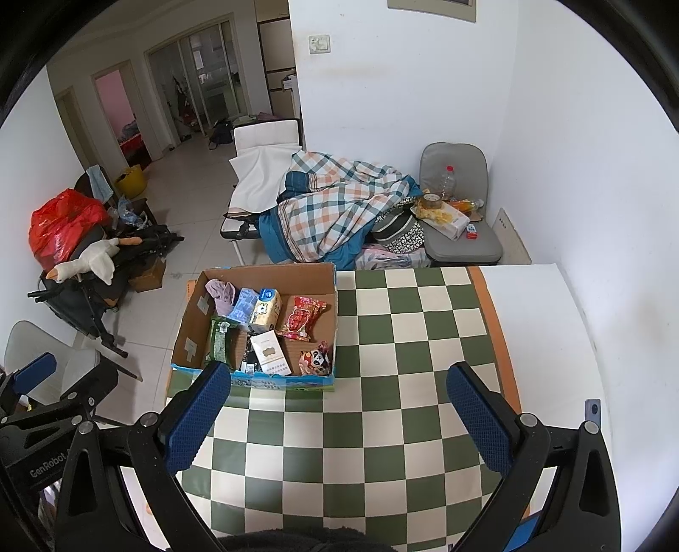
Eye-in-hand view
What's the extra depth of the purple cloth at (219,293) beyond the tablecloth at (382,446)? In mm, please. Tell me briefly.
Estimated 143mm.
What's the extra depth of the spot at pixel (299,221) beyond the spot at pixel (275,364)? In mm, please. Tell me briefly.
Estimated 633mm.
What's the extra depth of the spot at pixel (346,102) beyond the cardboard box at (327,293)? In mm, please. Tell me briefly.
Estimated 332mm.
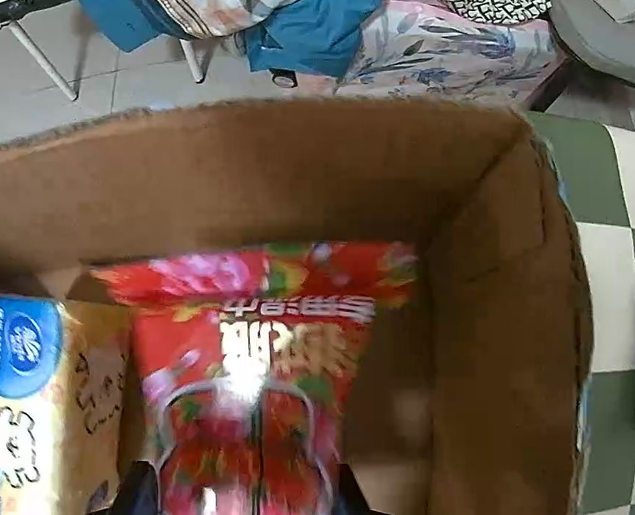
What's the extra depth of the spot at pixel (234,61) beyond the spot at pixel (510,266)? In mm, please. Tell me briefly.
Estimated 927mm.
What's the extra depth of the spot at pixel (379,374) beyond the spot at pixel (329,138)? In mm, please. Tell me briefly.
Estimated 79mm.
What's the extra depth of the spot at pixel (198,170) beyond the spot at pixel (574,479)? In mm, please. Tell me briefly.
Estimated 39mm.
